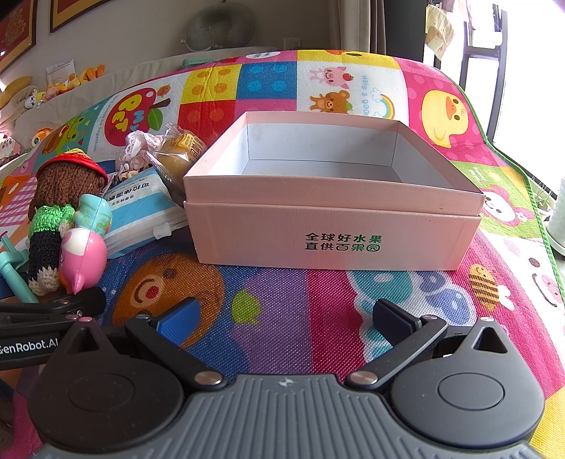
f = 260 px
[request] What's the range from the camera to the spot at pixel (421, 262)?
[reply] 0.17 meters
[request] Please tell me the depth of the spot at pixel (189, 268) as seen from the camera.
[reply] 0.18 meters
[request] For the log: distance between the spot at pixel (382, 43) and the spot at pixel (189, 268)?
[reply] 0.89 meters
